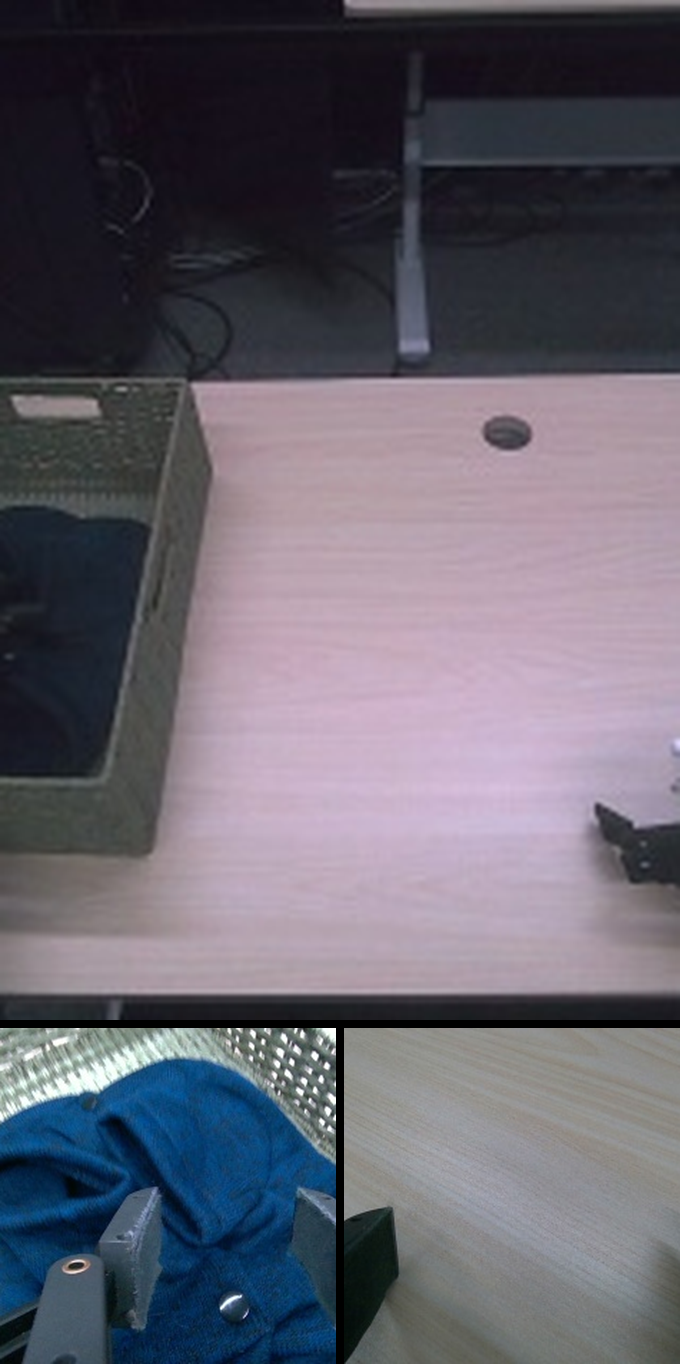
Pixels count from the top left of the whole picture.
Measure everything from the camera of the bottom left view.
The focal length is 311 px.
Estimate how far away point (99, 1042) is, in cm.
24.8
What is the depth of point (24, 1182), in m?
0.15
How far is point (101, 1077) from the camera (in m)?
0.24
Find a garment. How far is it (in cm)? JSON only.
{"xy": [204, 1155], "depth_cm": 16.8}
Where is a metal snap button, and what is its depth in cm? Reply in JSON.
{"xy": [233, 1304], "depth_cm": 12.2}
